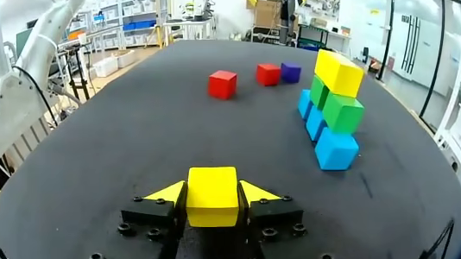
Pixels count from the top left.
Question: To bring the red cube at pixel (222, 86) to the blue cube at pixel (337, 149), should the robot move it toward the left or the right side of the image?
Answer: right

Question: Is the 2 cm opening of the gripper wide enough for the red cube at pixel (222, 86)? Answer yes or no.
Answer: no

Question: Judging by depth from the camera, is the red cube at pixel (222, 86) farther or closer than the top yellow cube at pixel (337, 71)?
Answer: farther

